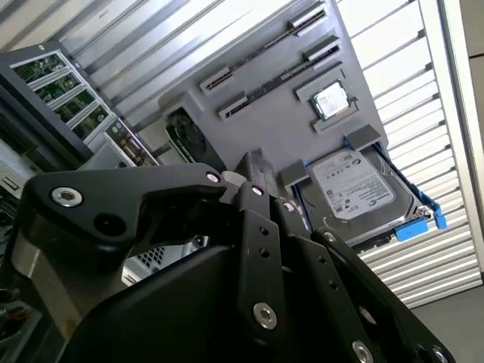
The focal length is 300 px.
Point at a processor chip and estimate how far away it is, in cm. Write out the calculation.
Pixel: (330, 101)
Endpoints: (316, 109), (346, 92)
Apparent size = √((346 − 316)² + (109 − 92)²) = 34 px
Real size ≈ 3.6 cm
Depth = focal length × real size ÷ apparent size = 300 × 3.6 ÷ 34 = 31.8 cm
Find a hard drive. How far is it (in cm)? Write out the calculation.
Pixel: (355, 196)
Endpoints: (312, 224), (398, 174)
Apparent size = √((398 − 312)² + (224 − 174)²) = 99 px
Real size ≈ 10.0 cm
Depth = focal length × real size ÷ apparent size = 300 × 10.0 ÷ 99 = 30.3 cm
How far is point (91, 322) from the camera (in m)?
0.054
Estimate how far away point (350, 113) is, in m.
0.348
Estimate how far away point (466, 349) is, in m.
0.509
